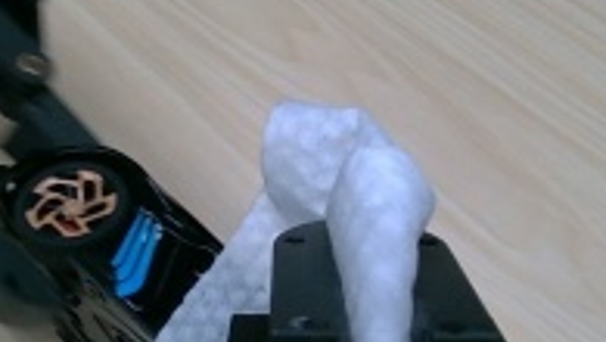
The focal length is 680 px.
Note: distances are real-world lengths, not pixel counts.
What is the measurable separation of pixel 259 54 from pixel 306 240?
0.599 feet

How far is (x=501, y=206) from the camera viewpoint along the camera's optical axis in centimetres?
22.6

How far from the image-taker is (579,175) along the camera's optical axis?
23.9 centimetres

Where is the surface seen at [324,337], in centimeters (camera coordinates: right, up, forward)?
(0.2, -1.9, 7.4)

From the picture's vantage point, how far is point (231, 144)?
9.27 inches

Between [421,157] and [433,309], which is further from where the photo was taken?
[421,157]

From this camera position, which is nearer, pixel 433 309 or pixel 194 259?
pixel 433 309

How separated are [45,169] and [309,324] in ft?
0.249

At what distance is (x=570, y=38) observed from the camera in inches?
11.74

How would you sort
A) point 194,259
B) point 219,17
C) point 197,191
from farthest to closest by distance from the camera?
point 219,17, point 197,191, point 194,259

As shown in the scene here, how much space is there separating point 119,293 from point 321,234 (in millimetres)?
43

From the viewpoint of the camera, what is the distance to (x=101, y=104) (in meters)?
0.244

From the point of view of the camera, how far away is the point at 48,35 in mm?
270

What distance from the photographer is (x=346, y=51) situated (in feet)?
0.916

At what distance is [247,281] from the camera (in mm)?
116

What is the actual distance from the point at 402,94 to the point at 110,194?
0.512ft

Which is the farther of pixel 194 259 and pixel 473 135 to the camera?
pixel 473 135

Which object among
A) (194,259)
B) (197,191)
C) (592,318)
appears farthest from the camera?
(197,191)

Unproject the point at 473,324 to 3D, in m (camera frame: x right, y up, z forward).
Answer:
(0.019, -0.018, 0.076)

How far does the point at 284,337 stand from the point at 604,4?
29.9 cm

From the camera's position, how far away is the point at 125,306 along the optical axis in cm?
12.3

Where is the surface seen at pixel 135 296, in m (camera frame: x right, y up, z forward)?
(-0.031, -0.023, 0.123)

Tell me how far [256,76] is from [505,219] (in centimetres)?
10.7
